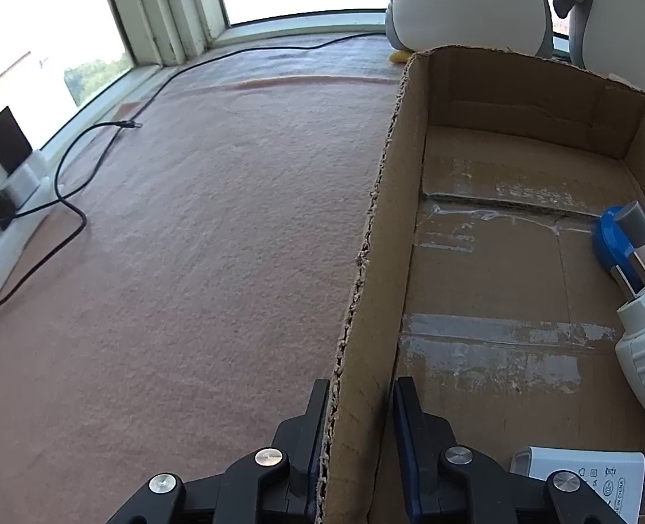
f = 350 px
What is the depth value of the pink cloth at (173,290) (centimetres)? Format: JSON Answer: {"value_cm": 18.1}
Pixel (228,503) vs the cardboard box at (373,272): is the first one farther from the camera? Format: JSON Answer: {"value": false}
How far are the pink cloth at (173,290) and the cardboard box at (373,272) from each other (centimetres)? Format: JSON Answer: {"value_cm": 12.7}
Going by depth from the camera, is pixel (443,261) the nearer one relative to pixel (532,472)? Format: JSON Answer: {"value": false}
